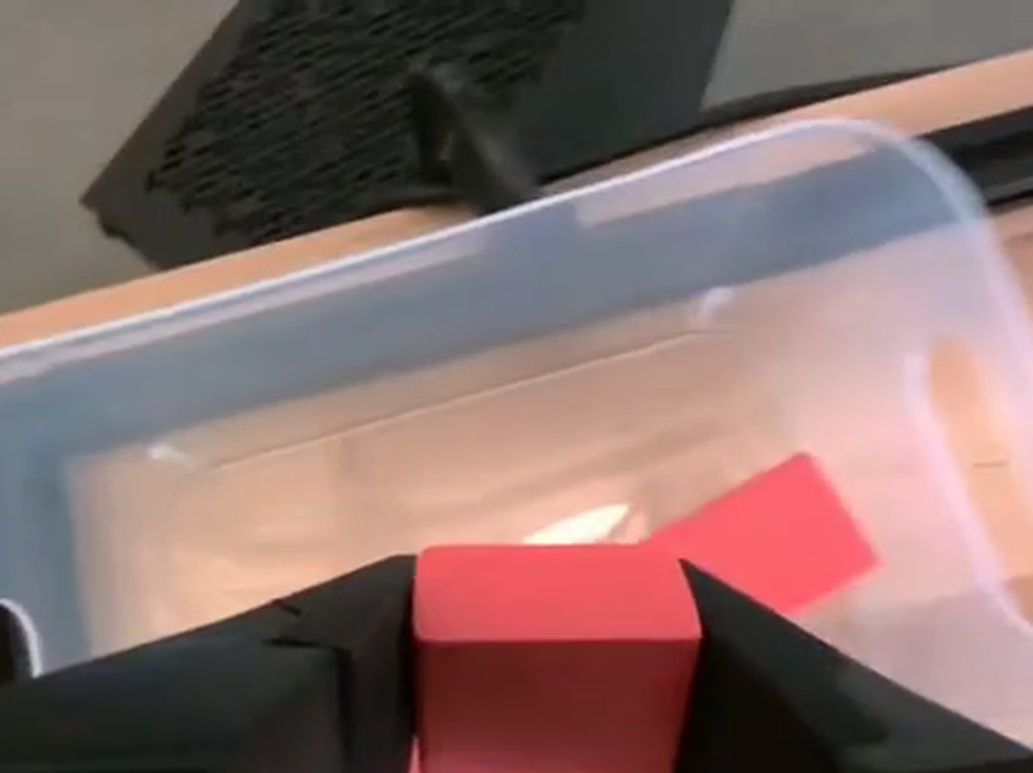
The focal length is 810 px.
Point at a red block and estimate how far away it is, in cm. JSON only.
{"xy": [555, 624], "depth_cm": 8.4}
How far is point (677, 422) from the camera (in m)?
0.215
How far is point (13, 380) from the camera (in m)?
0.184
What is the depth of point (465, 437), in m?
0.218
